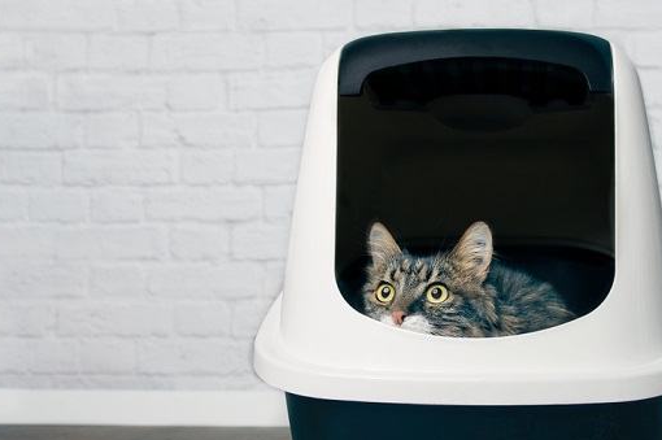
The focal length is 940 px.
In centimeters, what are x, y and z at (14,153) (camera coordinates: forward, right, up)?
(195, -65, 14)

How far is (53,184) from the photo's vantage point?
1935 millimetres

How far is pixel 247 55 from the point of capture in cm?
191

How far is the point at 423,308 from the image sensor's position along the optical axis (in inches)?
43.6

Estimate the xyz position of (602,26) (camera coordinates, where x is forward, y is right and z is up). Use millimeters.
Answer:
(1851, 534, 379)

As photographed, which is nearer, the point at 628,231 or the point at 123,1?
the point at 628,231

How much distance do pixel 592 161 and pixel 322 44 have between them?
894 mm

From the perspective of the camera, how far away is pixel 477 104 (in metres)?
1.17

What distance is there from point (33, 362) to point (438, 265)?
3.71 ft

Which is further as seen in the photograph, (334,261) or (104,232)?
(104,232)

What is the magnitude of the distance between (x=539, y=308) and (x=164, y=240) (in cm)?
99

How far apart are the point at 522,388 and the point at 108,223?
1.17m

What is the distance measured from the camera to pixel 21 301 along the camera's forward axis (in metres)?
1.94

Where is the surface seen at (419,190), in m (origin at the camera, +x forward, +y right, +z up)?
(1.16, 0.11, 0.04)

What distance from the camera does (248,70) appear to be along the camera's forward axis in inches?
75.3

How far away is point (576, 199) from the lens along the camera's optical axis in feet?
3.67

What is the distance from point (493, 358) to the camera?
3.26 ft

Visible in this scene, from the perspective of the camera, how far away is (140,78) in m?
1.93

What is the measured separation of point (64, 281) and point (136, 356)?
0.71 ft

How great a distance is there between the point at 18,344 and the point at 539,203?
4.06 ft
